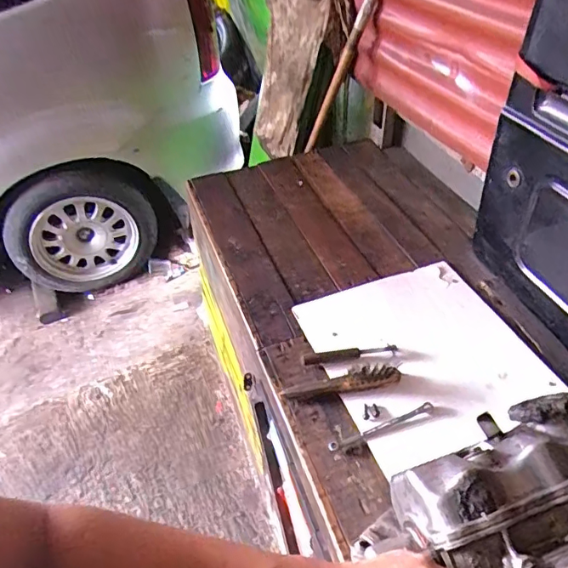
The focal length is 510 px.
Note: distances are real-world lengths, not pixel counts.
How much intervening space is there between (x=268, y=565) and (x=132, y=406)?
4.311ft

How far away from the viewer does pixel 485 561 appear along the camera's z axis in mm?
407

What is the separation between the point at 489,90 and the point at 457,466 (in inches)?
36.04

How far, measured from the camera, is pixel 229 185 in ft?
4.14

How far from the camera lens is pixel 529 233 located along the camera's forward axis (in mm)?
968

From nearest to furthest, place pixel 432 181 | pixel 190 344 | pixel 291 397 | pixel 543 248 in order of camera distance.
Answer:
pixel 291 397 < pixel 543 248 < pixel 432 181 < pixel 190 344

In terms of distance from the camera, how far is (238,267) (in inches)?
43.97

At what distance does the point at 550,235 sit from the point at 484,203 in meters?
0.15

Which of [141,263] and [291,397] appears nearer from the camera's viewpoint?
[291,397]

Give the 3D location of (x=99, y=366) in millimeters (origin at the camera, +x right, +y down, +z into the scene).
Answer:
(-660, 294, 1818)

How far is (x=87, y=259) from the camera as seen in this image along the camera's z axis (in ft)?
6.29

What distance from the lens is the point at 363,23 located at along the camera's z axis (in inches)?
51.85

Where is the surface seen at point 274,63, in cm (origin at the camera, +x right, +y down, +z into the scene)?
(-3.2, -72.0, 165.3)

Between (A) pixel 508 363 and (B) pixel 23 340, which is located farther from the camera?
(B) pixel 23 340

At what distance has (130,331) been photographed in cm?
192.7

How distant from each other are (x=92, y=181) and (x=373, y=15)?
104.2 cm

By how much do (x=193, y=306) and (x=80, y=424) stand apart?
616mm

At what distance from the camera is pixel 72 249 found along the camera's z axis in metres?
1.87

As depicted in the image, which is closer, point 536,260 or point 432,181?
point 536,260

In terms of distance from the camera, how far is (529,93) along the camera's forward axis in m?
0.84

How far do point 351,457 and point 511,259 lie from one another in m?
0.54

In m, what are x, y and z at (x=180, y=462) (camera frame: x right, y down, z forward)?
(-0.296, 0.512, 1.449)

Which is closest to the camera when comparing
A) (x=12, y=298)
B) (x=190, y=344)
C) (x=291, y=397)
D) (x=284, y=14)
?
(x=291, y=397)
